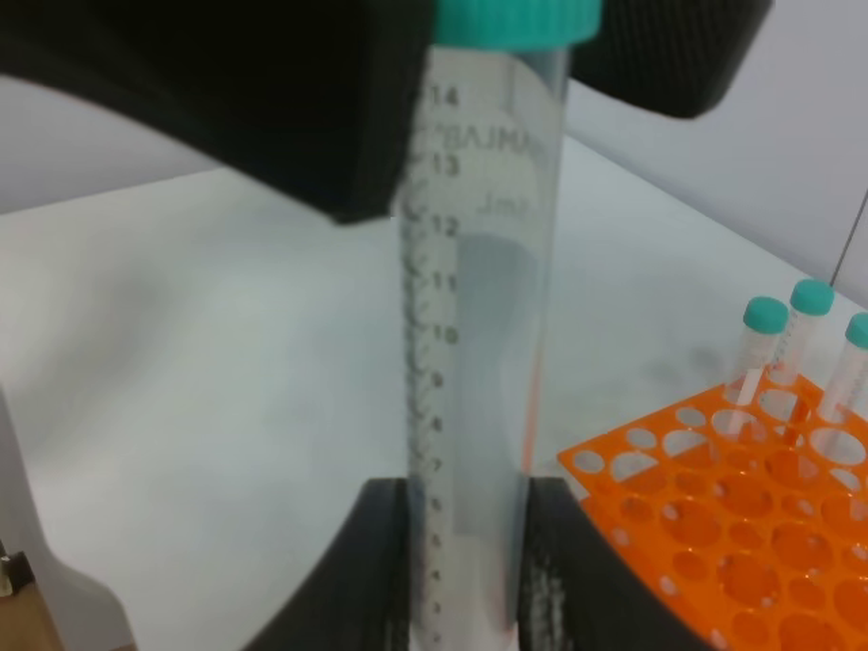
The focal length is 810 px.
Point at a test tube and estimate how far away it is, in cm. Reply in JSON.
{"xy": [851, 372], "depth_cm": 44.4}
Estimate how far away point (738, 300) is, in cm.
65.2
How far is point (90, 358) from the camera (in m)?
0.557
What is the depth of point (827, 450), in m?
0.456
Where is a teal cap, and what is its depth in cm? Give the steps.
Location: (766, 315)
Opposite edges: (760, 333), (772, 298)
Apparent size = √((772 - 760)² + (333 - 298)²) = 37 px
True size ≈ 2.0 cm
Distance from the camera = focal length × true size / apparent size = 810 × 2.0 / 37 = 43.8 cm
